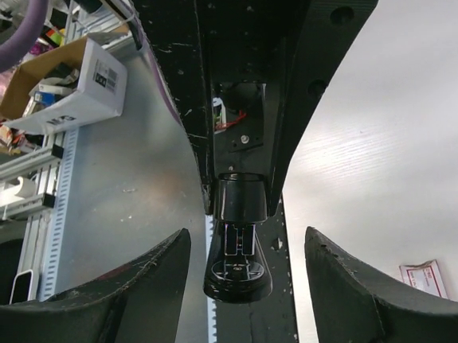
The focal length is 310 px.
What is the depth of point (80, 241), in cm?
60.1
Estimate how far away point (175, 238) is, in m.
0.13
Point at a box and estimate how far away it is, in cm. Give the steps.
Position in the image: (96, 101)
Endpoints: (51, 50), (72, 126)
Apparent span = sqrt((72 - 51)^2 + (126 - 50)^2) = 79 px
True span: about 16.0 cm
Depth = focal length * true span / apparent span = 310 * 16.0 / 79 = 62.8 cm
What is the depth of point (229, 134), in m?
0.53
